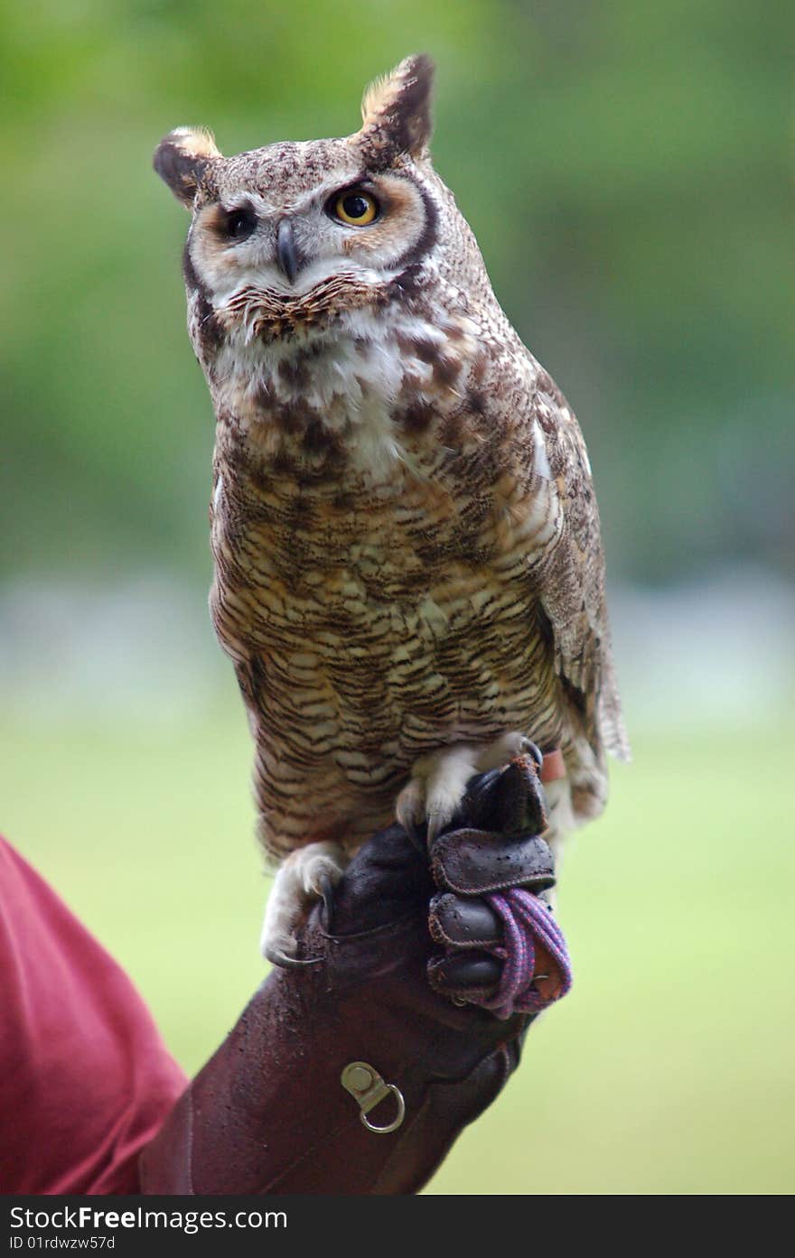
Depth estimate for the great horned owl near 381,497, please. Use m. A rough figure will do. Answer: ~1.11 meters
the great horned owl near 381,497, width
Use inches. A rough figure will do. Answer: ~9 inches
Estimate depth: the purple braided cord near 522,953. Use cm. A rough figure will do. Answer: ~118 centimeters
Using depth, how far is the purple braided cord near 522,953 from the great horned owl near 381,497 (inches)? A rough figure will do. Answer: ~12 inches
